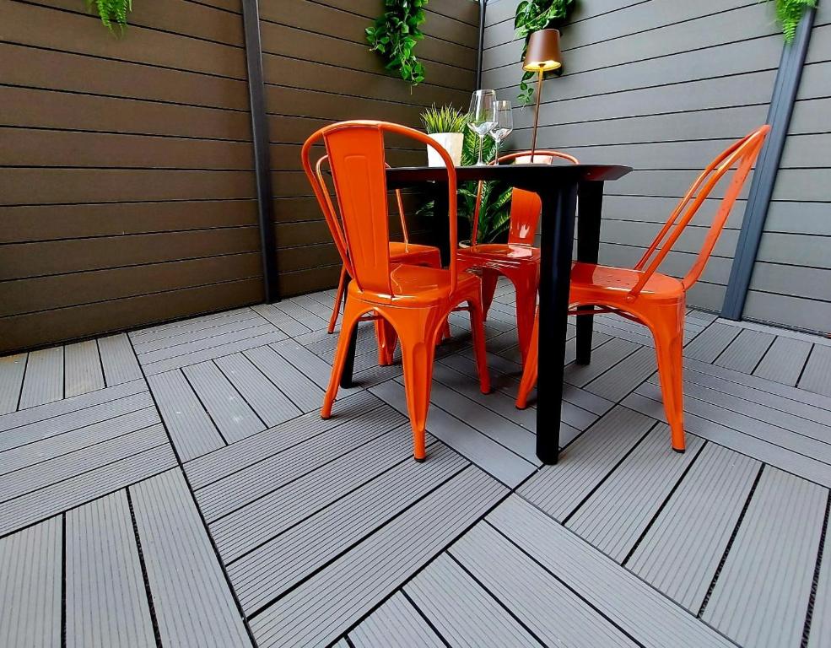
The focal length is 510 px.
Along the camera's viewing axis, the black metal pole @ [767, 170] is 6.8 feet out.
Along the camera's viewing axis, the black table leg @ [554, 315] is 3.9 feet out.
Along the camera's viewing axis, the spot at pixel [809, 214] is 6.6 feet out.
Along the camera's viewing axis, the wine glass @ [482, 116] is 4.8 feet out.
Along the camera's viewing axis, the orange metal chair @ [383, 275] is 4.1 feet out.
